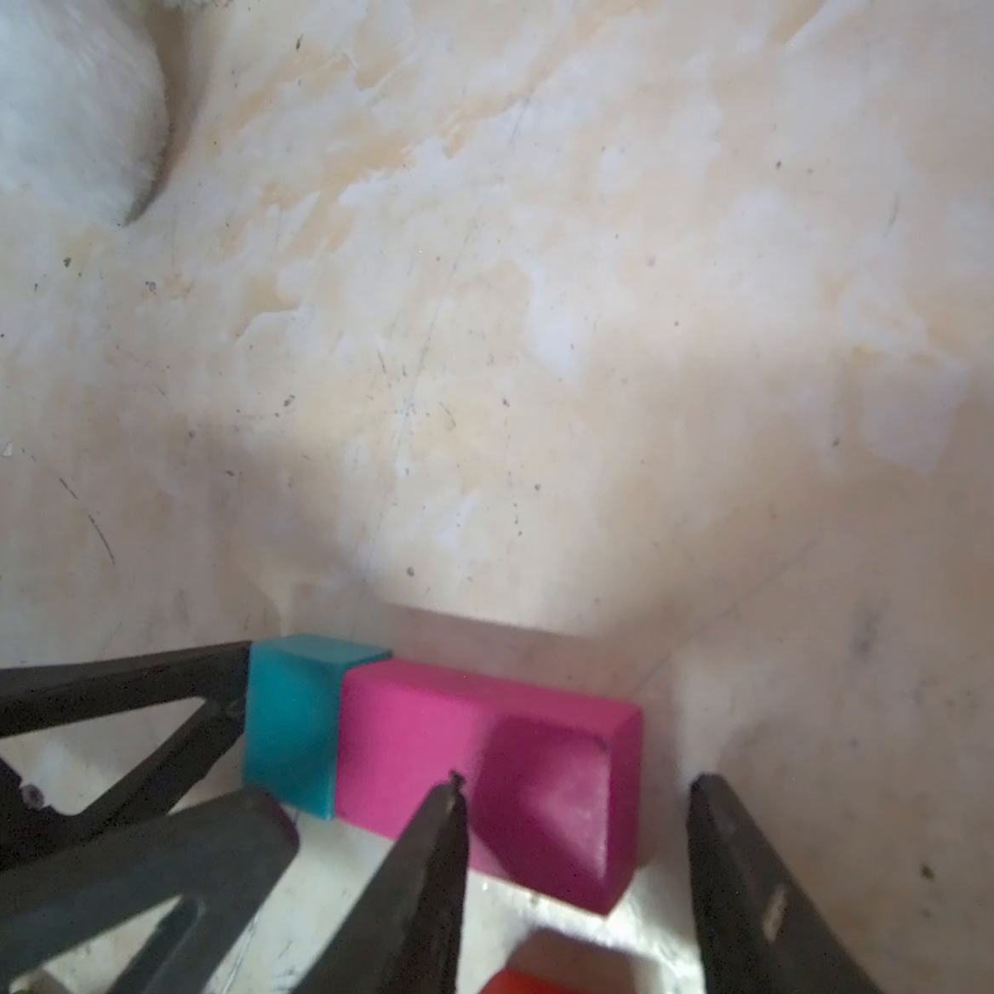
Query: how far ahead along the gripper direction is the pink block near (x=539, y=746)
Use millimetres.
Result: 7
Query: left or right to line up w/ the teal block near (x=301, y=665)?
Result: left
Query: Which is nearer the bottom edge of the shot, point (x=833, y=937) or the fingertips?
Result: point (x=833, y=937)
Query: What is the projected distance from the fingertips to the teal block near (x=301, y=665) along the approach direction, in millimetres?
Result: 32
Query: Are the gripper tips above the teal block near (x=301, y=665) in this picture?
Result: no
